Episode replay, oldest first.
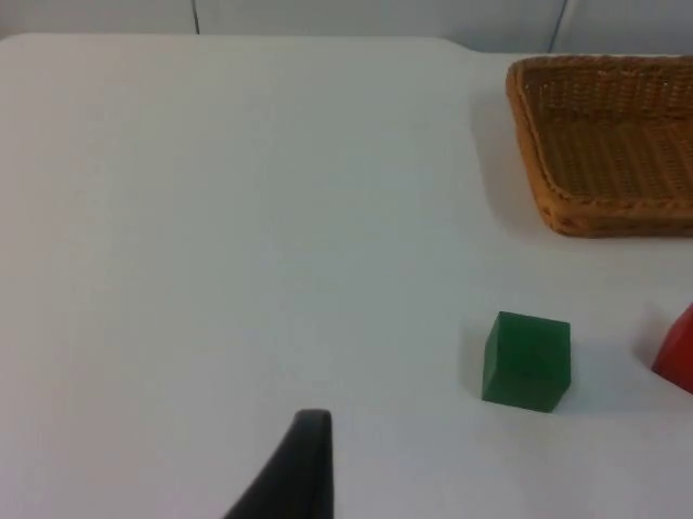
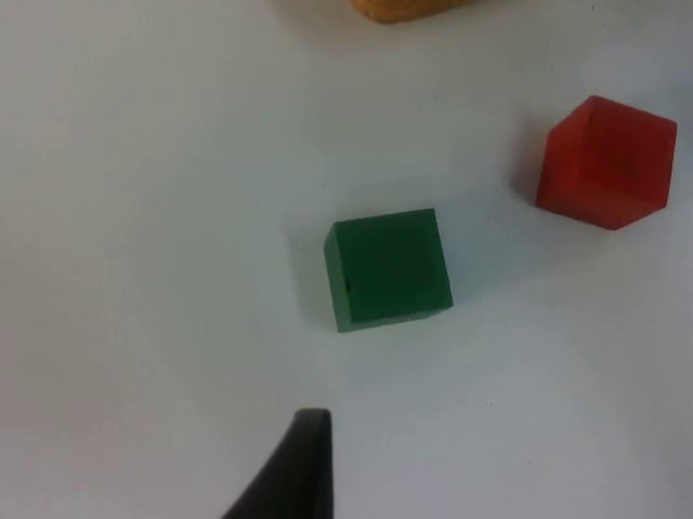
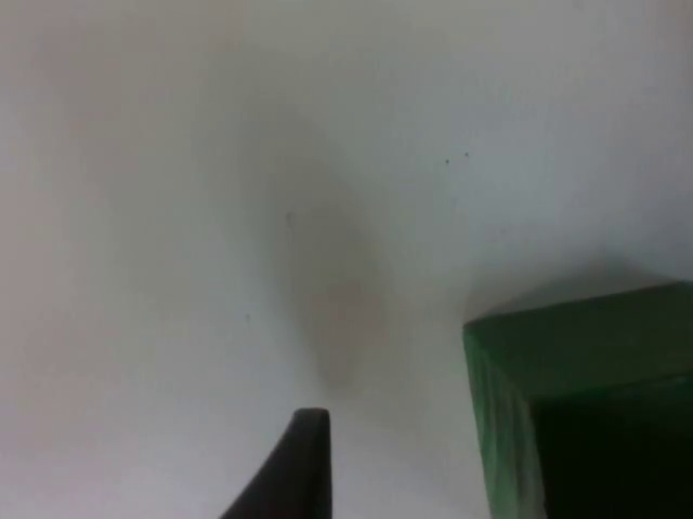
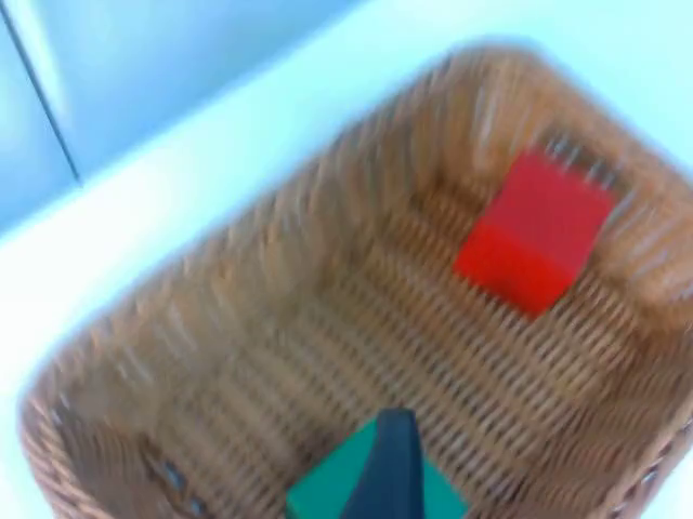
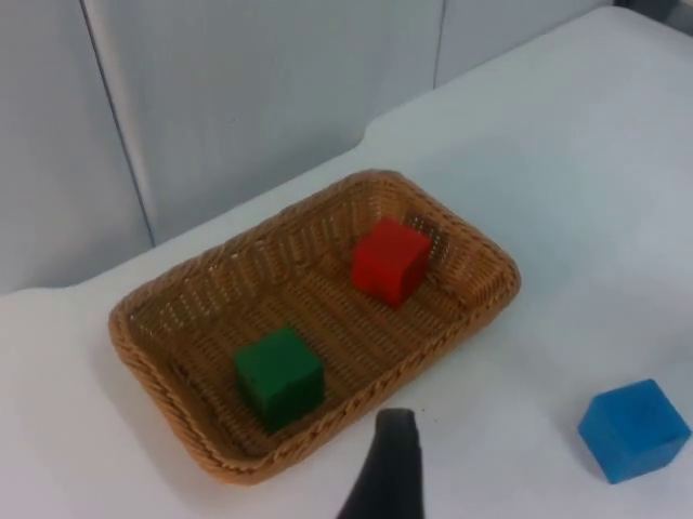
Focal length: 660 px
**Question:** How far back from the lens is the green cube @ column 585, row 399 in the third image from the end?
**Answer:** 9.7 cm.

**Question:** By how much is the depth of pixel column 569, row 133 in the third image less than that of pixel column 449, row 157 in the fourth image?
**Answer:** 21.8 cm.

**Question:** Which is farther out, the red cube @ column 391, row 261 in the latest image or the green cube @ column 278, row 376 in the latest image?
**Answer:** The red cube.

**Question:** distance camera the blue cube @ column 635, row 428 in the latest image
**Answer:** 46.5 cm.

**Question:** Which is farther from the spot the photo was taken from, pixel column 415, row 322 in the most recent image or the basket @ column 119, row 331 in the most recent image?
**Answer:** Pixel column 415, row 322 in the most recent image.

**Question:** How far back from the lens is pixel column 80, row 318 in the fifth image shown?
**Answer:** 58.5 cm.

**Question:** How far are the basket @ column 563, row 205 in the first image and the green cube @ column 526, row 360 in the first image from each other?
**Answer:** 13.7 cm.

